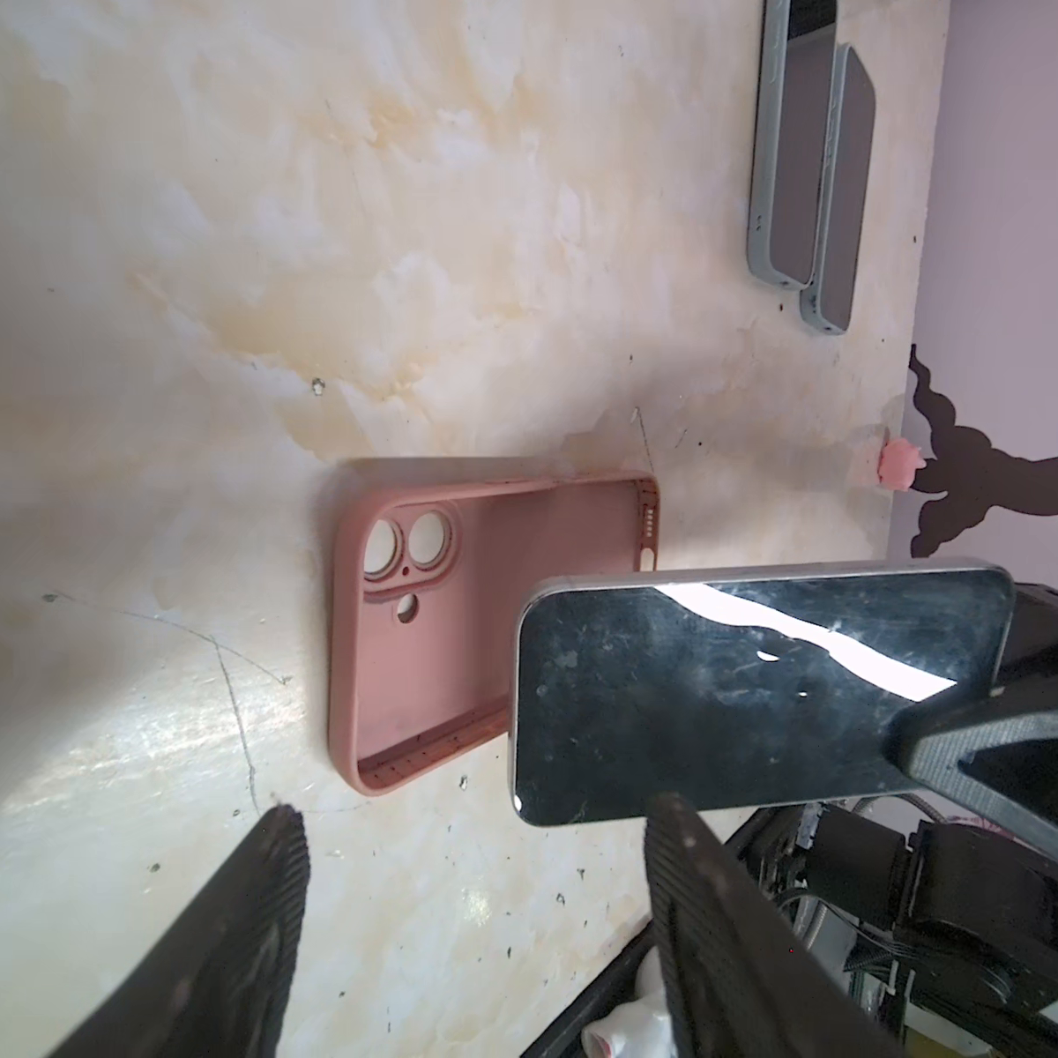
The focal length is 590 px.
would the phone at <713, 685> be more than 100 millimetres across
Return a boolean. -> false
Length of the straight line joining the pink case at <420, 677> and the phone at <713, 685>? Say it as you would aloud. -> eighty-two millimetres
Estimate how far from the lens the pink case at <420, 677> is. Say it as you would aloud. -> one hundred seventy millimetres
